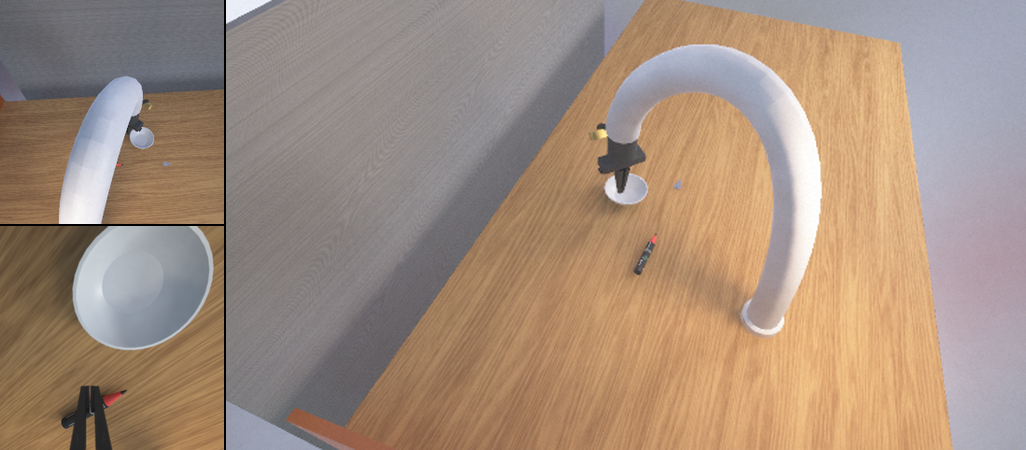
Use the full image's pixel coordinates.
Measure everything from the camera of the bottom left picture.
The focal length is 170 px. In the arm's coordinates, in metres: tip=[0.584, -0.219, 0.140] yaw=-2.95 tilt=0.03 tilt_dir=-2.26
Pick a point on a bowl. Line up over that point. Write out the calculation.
Bowl: at (142, 284)
Where the gripper would land: (87, 329)
Gap right in the image ≈ 0.055 m
Gap up in the image ≈ 0.052 m
Image right, in the arm's axes = (cos(yaw), sin(yaw)) = (cos(-2.95), sin(-2.95)) = (-0.982, -0.190)
Image up, in the arm's axes = (-sin(yaw), cos(yaw)) = (0.190, -0.982)
Move = gap right * image right + gap up * image up = 0.055 * (-0.982, -0.190) + 0.052 * (0.190, -0.982) = (-0.044, -0.062) m
New position = tip + move = (0.584, -0.219) + (-0.044, -0.062) = (0.540, -0.281) m
Length of the move = sqrt((-0.044)^2 + (-0.062)^2) = 0.076 m
Lined up already (within 0.02 m)? 0.076 >= 0.02, so no
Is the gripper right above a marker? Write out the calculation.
Marker: at (106, 403)
Where the gripper would land: (87, 329)
Gap right in the image ≈ 0.026 m
Gap up in the image ≈ -0.118 m
Image right, in the arm's axes = (cos(yaw), sin(yaw)) = (cos(-2.95), sin(-2.95)) = (-0.982, -0.190)
Image up, in the arm's axes = (-sin(yaw), cos(yaw)) = (0.190, -0.982)
Move = gap right * image right + gap up * image up = 0.026 * (-0.982, -0.190) + (-0.118) * (0.190, -0.982) = (-0.048, 0.111) m
New position = tip + move = (0.584, -0.219) + (-0.048, 0.111) = (0.536, -0.108) m
Length of the move = sqrt((-0.048)^2 + 0.111^2) = 0.121 m
Lined up (within 0.02 m)? 0.121 >= 0.02, so no
